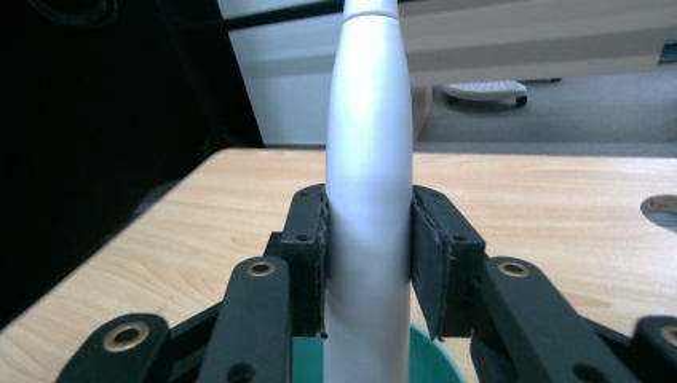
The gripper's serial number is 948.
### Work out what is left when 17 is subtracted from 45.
Subtracting 17 from 45 leaves 28.

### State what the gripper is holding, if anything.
The gripper is holding a smooth, whitish, bottle-shaped object upright between its jaws.

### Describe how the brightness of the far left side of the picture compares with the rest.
Much darker, almost black

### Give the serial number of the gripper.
948

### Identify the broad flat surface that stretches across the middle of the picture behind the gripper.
A light wood-grain tabletop

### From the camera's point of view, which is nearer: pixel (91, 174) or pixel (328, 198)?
pixel (328, 198)

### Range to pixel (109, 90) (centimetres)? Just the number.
113.8

